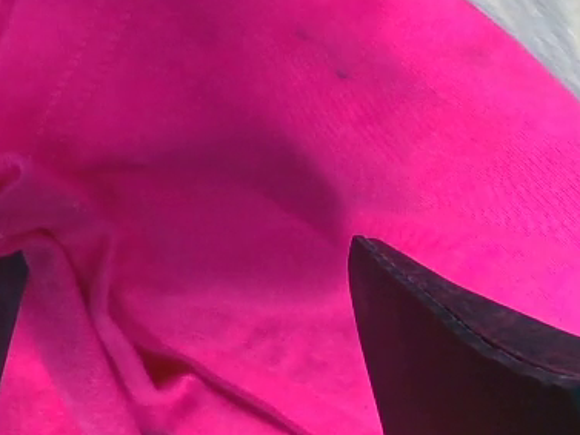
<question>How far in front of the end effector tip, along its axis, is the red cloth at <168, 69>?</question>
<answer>Along where the gripper points, the separation between its tips and the red cloth at <168, 69> is 0.024 metres.</answer>
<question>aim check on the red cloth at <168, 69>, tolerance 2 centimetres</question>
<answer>Nope.</answer>
